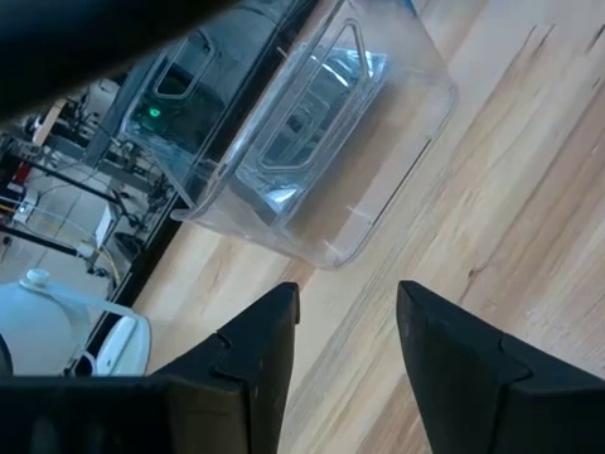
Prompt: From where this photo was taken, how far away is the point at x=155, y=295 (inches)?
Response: 18.1

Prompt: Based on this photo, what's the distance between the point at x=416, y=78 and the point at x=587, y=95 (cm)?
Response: 11.8

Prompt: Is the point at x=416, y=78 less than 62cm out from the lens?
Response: Yes.

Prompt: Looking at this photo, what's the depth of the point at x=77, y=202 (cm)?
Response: 320.2

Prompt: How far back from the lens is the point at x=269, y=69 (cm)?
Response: 45.5

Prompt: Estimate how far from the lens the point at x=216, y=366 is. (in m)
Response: 0.062

